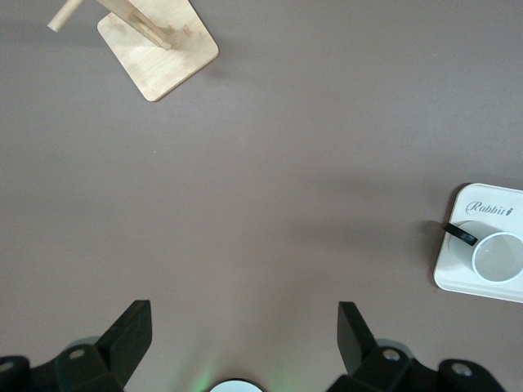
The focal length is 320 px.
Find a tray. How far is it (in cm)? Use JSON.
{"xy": [490, 205], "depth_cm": 60.2}
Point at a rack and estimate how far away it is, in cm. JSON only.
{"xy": [158, 53], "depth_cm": 56.2}
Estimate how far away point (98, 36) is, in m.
0.568
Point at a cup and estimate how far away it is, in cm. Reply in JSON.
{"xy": [497, 257], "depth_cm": 58.7}
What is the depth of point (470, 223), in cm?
60.4
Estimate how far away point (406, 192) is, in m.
0.604
